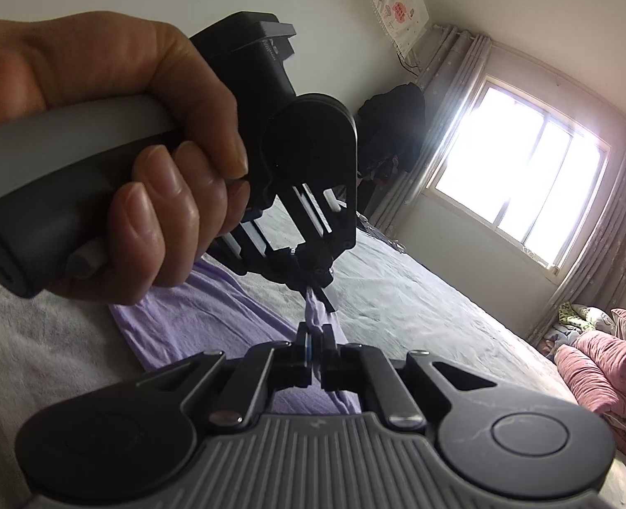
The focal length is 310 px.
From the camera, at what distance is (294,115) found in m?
0.130

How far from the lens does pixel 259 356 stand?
9.0 cm

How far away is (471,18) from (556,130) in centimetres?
129.8

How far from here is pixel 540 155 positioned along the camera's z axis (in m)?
2.110

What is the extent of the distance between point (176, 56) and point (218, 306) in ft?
0.670

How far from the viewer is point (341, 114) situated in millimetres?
128

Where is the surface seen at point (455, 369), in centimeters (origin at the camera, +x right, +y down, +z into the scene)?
(4.0, 3.2, 7.5)

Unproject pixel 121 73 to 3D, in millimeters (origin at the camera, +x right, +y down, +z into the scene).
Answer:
(-63, -59, 74)

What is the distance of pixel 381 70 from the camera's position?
221.6cm

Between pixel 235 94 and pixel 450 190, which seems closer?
pixel 235 94

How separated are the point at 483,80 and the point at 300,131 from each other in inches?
122.18

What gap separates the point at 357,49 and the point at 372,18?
281 mm

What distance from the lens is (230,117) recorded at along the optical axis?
0.336 feet

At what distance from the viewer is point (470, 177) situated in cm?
246.2

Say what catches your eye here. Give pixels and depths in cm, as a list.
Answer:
- poster [401,8]: 167.7 cm
- purple garment [198,325]: 22.3 cm

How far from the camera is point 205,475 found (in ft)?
0.130

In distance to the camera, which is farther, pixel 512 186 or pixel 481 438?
pixel 512 186

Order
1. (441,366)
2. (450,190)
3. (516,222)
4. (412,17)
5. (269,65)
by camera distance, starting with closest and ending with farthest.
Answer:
1. (441,366)
2. (269,65)
3. (412,17)
4. (516,222)
5. (450,190)
